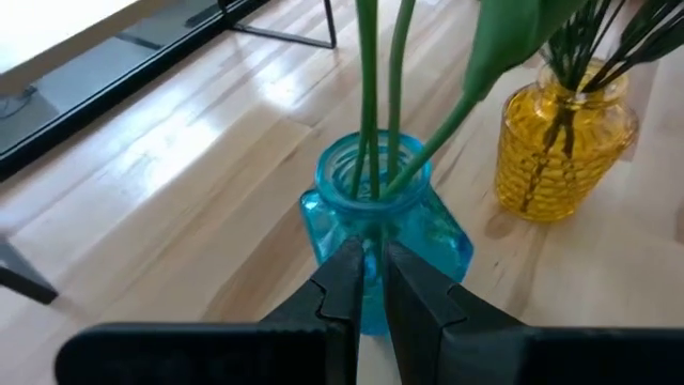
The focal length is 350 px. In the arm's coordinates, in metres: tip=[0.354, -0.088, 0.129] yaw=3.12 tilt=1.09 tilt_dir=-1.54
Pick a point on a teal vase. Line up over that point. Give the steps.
Teal vase: at (381, 231)
Spot straight below the gripper: (386, 371)
Gap right in the image ≈ 0.003 m
Gap up in the image ≈ 0.021 m
Image right, in the arm's axes = (cos(yaw), sin(yaw)) = (cos(3.12), sin(3.12)) = (-1.000, 0.022)
Image up, in the arm's axes = (-sin(yaw), cos(yaw)) = (-0.022, -1.000)
Move = gap right × image right + gap up × image up = 0.003 × (-1.000, 0.022) + 0.021 × (-0.022, -1.000) = (-0.003, -0.021) m
Goal = tip + move = (0.354, -0.088) + (-0.003, -0.021) = (0.351, -0.109) m
Distance to move = √((-0.003)² + (-0.021)²) = 0.021 m
Lined up to begin with (within 0.02 m)? 0.021 ≥ 0.02, so no
